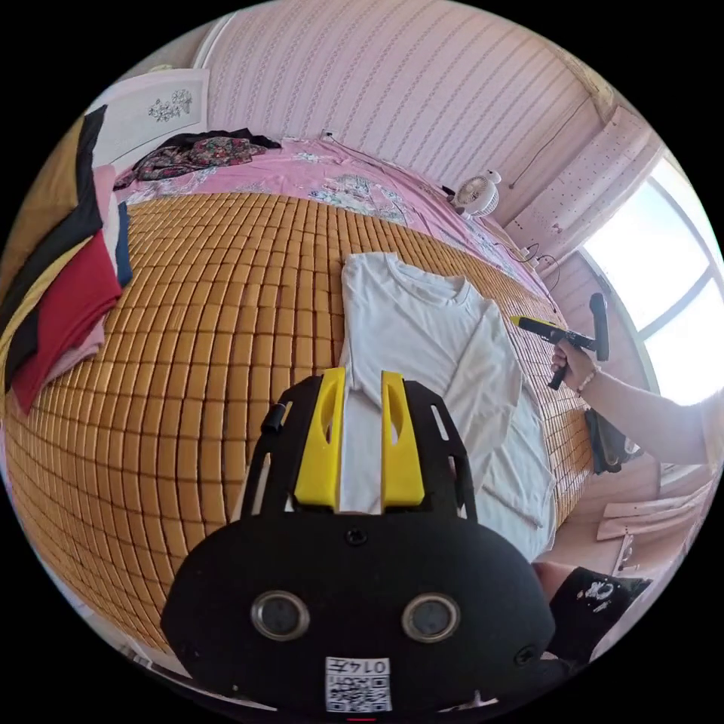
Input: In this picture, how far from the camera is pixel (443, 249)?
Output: Around 52.8 centimeters
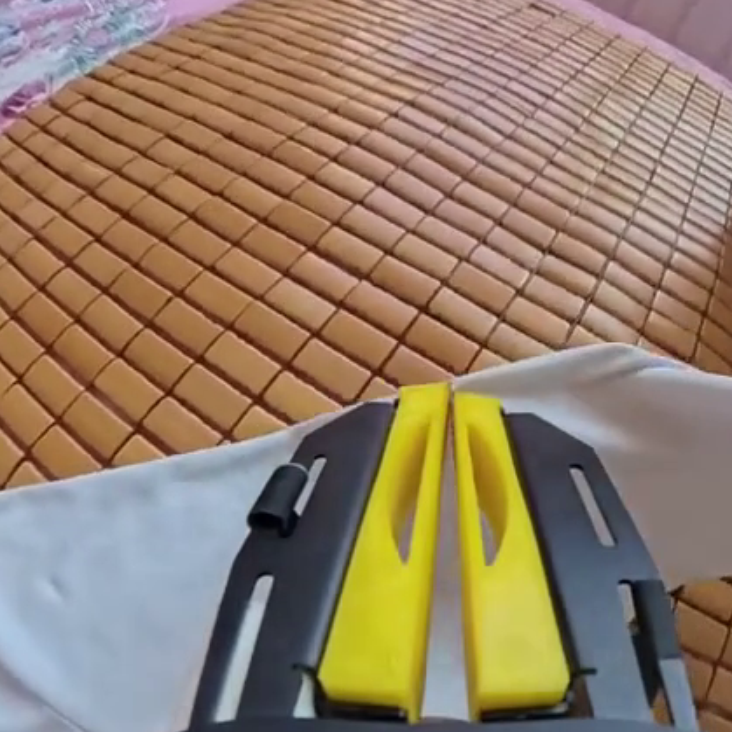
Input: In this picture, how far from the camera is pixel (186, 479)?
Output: Around 26.5 centimeters
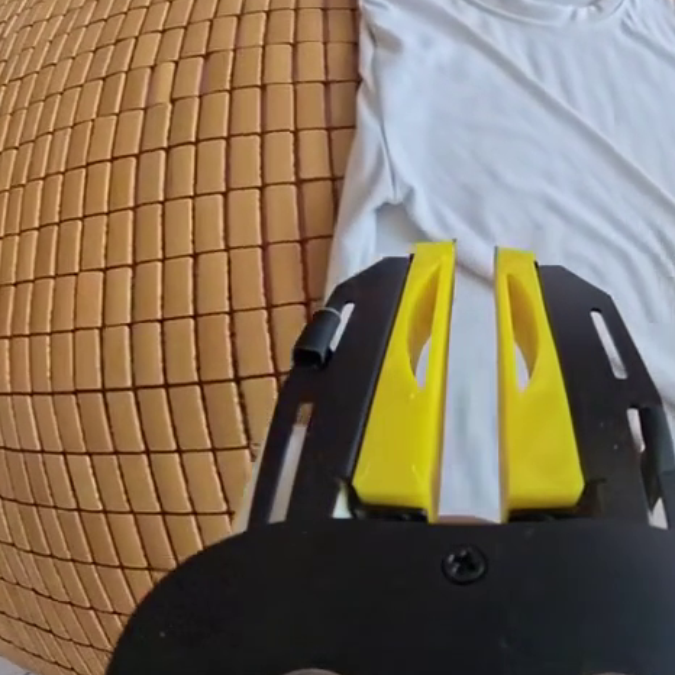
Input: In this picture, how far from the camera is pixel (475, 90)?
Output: Around 25.3 centimeters
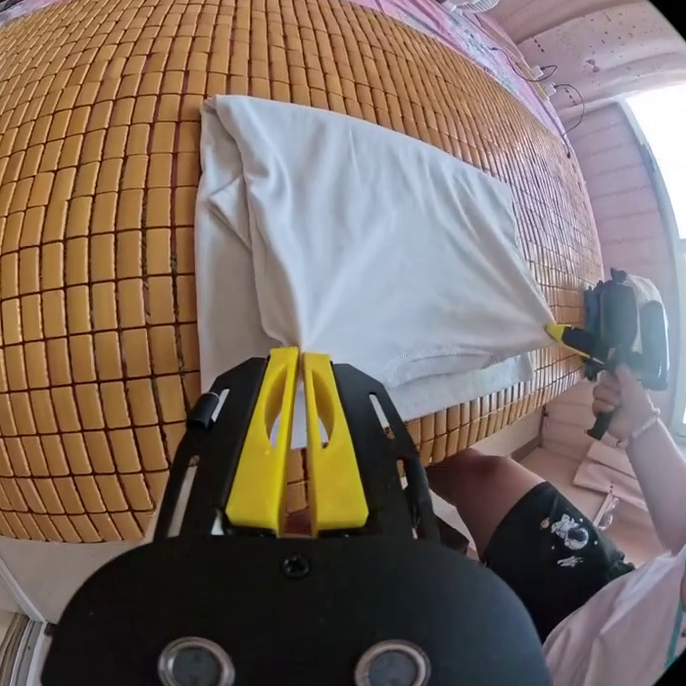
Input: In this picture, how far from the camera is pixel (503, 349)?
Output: Around 32.3 centimeters
